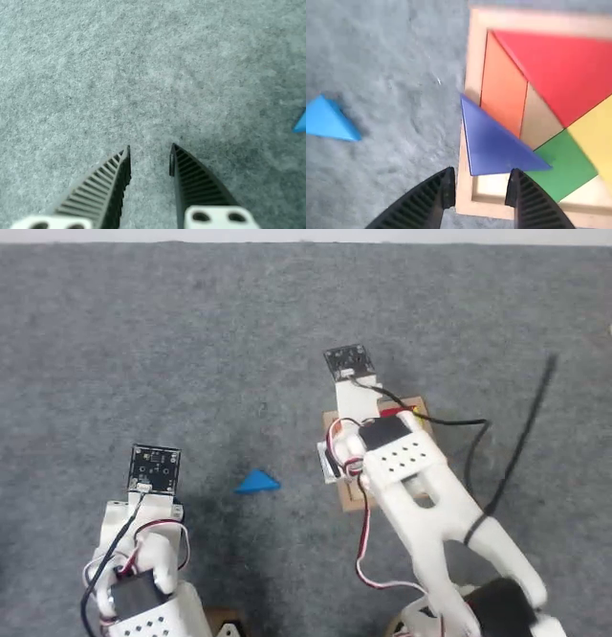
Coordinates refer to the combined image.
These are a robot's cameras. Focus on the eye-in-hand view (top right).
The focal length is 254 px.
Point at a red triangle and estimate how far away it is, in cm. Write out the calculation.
Position in the image: (577, 67)
Endpoints: (562, 124), (571, 37)
Size in pixels = √((571 − 562)² + (124 − 37)²) = 87 px
Real size ≈ 4.8 cm
Distance from the camera = focal length × real size ÷ size in pixels = 254 × 4.8 ÷ 87 = 14.0 cm
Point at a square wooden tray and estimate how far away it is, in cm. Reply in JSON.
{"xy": [475, 67], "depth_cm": 14.7}
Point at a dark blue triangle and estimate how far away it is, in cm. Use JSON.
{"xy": [494, 147], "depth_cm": 14.8}
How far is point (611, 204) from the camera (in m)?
0.164
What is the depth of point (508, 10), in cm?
13.7
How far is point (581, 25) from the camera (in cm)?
13.7
